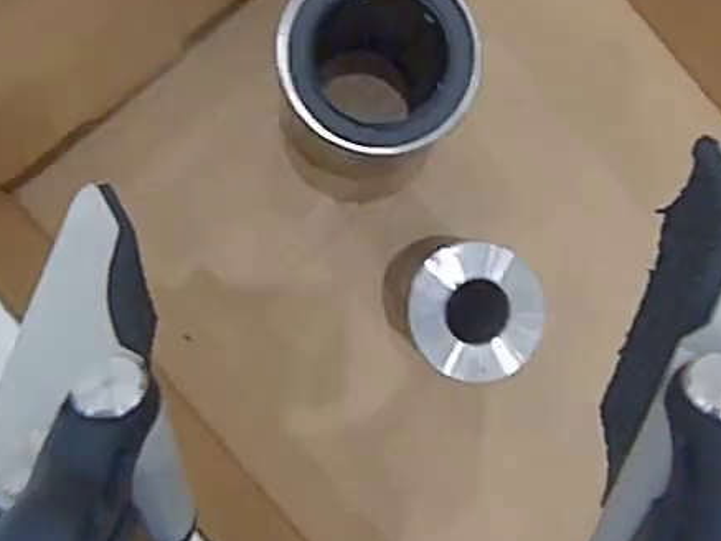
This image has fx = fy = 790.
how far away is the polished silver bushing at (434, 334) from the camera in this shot Its depth is about 20.7 cm.
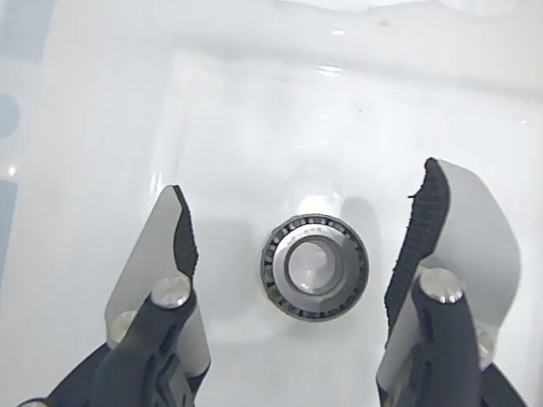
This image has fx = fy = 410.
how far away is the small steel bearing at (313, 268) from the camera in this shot Its depth is about 15.2 cm.
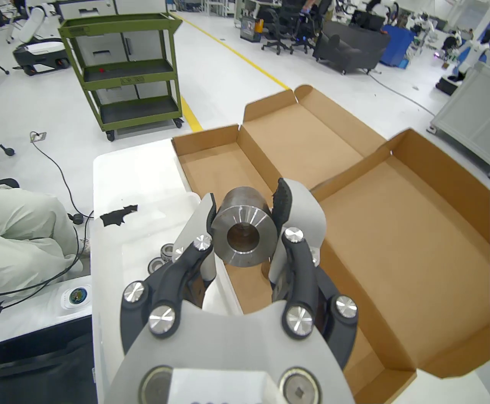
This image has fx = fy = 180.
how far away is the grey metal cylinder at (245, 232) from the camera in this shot Its depth is about 11.0 cm.
